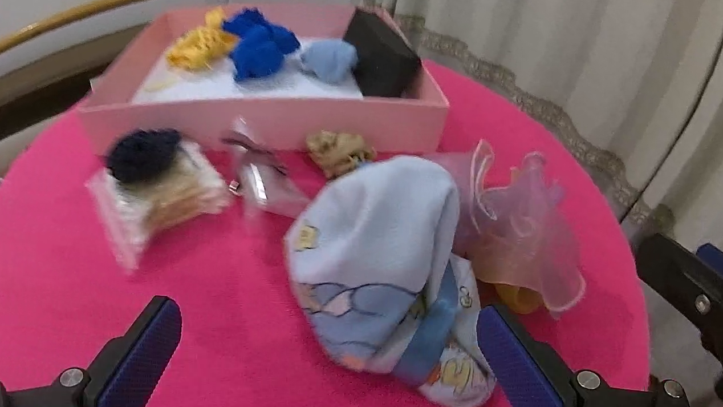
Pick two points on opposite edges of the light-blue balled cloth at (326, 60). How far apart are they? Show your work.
Physical size ~ 4.7 cm
Edges: (319, 80), (334, 38)
Size in the image = sqrt((334 - 319)**2 + (80 - 38)**2) = 45 px
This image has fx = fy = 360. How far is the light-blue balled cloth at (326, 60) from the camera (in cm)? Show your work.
Depth = focal length * physical size / size in the image = 360 * 4.7 / 45 = 37.6 cm
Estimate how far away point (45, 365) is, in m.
0.158
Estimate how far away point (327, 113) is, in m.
0.278
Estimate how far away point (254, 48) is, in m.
0.351
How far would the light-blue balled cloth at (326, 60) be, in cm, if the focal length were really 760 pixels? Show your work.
Depth = focal length * physical size / size in the image = 760 * 4.7 / 45 = 79.4 cm
